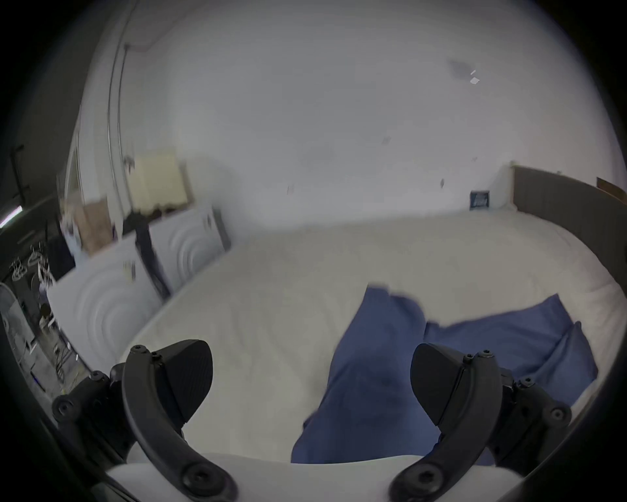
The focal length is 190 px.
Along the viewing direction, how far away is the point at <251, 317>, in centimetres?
Maybe 49.8cm.
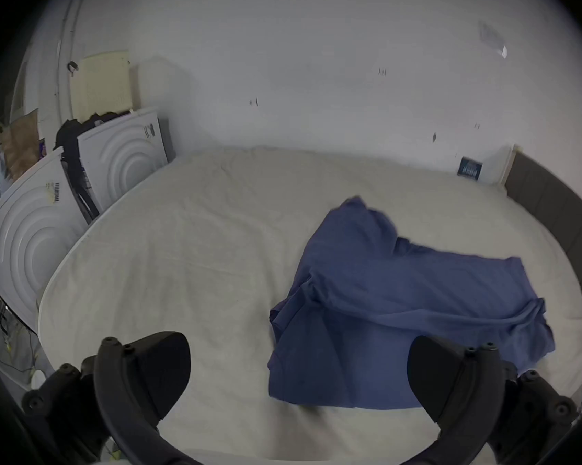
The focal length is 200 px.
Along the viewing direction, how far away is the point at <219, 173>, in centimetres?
Maybe 67.9cm.
